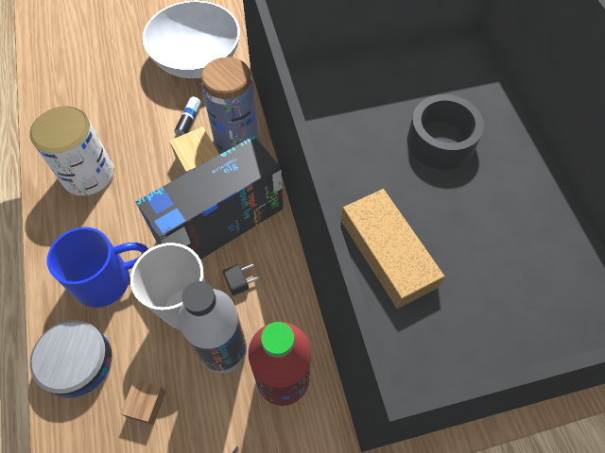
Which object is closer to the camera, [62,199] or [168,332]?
[168,332]

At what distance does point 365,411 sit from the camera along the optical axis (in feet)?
1.70

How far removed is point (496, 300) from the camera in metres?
0.69

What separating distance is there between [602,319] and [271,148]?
1.627 ft

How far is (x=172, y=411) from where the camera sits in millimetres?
629

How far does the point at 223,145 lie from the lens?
2.544 ft

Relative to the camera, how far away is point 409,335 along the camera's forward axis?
2.195 feet

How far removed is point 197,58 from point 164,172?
222mm

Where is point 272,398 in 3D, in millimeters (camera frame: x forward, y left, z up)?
(603, 33, -191)

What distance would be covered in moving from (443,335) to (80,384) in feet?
1.41

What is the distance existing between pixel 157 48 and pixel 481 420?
0.71m

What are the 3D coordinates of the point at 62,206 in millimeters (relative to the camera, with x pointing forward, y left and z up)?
(758, 334, 28)

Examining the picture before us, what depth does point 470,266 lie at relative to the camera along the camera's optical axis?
28.07 inches

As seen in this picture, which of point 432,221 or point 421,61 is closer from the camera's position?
point 432,221

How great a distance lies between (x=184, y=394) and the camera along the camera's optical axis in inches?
25.10

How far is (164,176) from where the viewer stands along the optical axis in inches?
30.80

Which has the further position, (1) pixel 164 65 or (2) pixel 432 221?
(1) pixel 164 65
